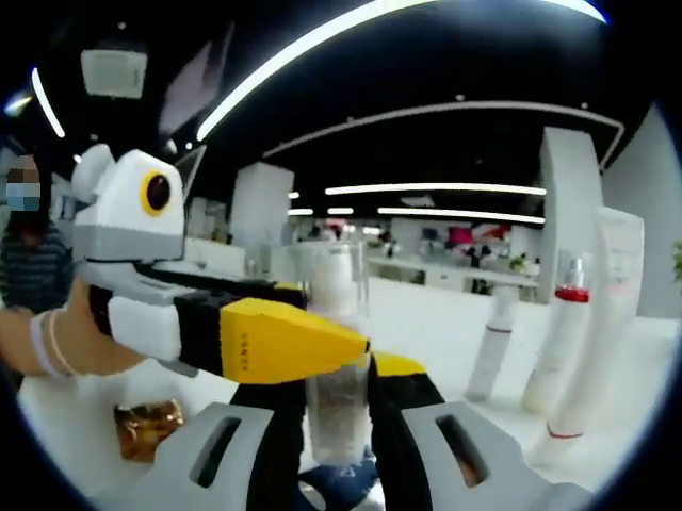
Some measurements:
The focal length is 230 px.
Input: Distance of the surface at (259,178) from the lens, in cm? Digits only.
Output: 425.7
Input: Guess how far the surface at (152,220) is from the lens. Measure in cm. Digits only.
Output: 9.7
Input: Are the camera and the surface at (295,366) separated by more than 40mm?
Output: Yes.
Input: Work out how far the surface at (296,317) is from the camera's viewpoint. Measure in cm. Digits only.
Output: 6.6
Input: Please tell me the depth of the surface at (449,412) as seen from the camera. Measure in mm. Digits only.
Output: 54
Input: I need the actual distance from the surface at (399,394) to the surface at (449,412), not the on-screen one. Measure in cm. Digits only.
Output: 2.1
